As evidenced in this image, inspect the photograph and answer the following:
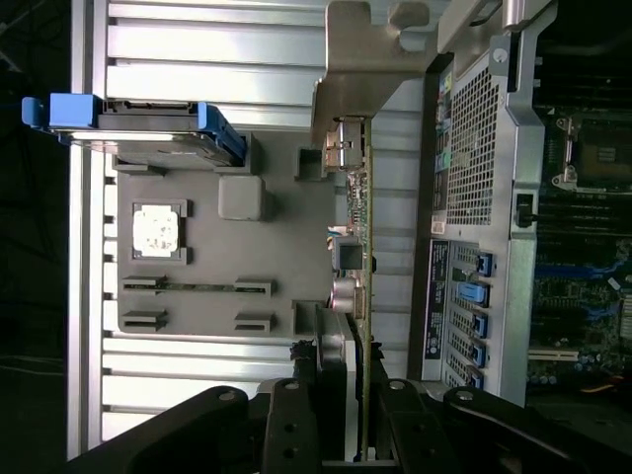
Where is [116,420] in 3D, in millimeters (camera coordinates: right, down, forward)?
(-212, 190, 410)

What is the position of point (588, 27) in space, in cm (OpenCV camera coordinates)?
(23.3, -18.3, 32.8)

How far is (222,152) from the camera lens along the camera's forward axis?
0.980 ft

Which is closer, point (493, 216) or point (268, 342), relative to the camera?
point (493, 216)

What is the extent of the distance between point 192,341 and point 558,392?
373 mm

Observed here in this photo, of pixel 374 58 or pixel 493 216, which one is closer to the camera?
pixel 374 58

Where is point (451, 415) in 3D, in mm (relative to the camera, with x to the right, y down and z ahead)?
(36, 45, 100)

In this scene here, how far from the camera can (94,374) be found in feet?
1.337

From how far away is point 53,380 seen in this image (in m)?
1.275

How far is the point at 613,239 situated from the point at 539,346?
0.128 metres

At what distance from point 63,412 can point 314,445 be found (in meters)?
1.559

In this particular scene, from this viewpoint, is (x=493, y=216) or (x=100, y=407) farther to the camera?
(x=100, y=407)

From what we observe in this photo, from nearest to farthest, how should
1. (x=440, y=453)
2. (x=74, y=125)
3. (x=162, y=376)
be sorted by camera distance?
(x=440, y=453) < (x=74, y=125) < (x=162, y=376)

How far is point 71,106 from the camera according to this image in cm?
23.5

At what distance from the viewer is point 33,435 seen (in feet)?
4.245

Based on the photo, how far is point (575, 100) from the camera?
37.0cm

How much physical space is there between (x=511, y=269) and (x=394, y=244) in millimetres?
174

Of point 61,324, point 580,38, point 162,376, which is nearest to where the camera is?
point 580,38

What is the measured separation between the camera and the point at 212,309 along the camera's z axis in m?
0.397

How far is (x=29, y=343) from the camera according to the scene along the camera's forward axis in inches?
49.87

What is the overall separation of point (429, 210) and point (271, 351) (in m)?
0.215

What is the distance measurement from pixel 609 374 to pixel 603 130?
0.240 m

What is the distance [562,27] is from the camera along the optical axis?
0.330 meters
